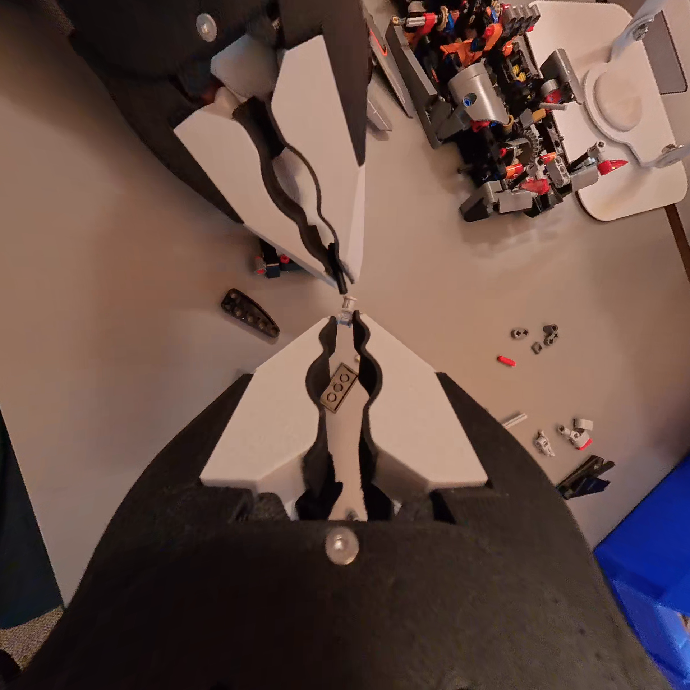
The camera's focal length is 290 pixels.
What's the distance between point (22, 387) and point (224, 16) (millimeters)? approximately 196 millimeters
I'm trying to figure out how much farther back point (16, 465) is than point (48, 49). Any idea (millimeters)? approximately 30 millimeters
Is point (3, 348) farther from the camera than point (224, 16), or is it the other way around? point (3, 348)
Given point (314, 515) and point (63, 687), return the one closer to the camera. point (63, 687)
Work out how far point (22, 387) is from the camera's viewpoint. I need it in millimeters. approximately 156 millimeters
